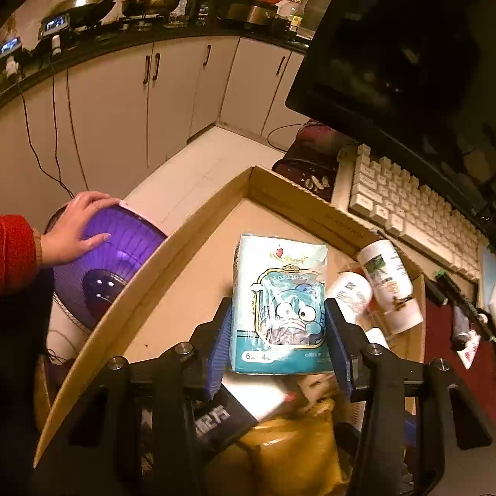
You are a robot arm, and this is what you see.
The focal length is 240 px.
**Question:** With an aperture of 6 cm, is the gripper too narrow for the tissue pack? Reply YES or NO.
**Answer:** NO

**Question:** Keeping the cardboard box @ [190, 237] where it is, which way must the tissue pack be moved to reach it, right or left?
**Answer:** left

